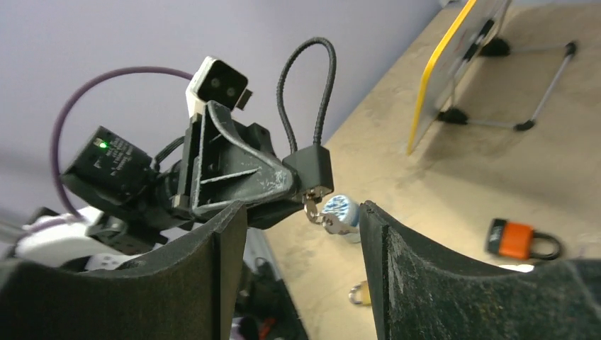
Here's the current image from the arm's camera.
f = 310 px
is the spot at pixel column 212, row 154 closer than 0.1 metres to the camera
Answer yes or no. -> No
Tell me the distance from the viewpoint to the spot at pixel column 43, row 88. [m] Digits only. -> 0.558
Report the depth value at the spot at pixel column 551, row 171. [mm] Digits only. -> 391
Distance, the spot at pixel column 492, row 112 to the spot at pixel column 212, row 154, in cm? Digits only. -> 45.8
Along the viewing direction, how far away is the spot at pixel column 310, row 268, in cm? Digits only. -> 59.5
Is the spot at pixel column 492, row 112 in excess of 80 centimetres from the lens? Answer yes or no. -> No
